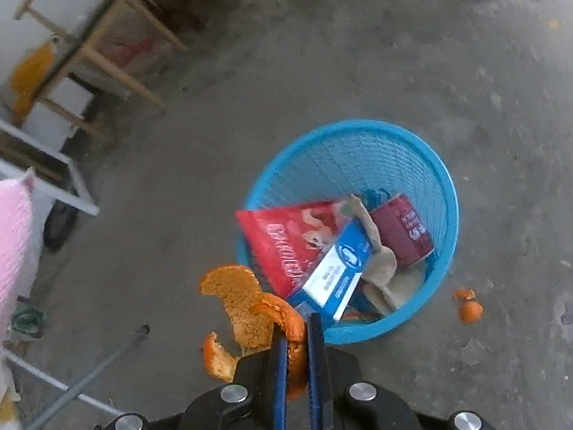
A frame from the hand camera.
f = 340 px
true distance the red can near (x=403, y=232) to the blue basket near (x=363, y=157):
107 mm.
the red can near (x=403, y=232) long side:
86 mm.
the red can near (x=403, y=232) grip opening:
59 mm.
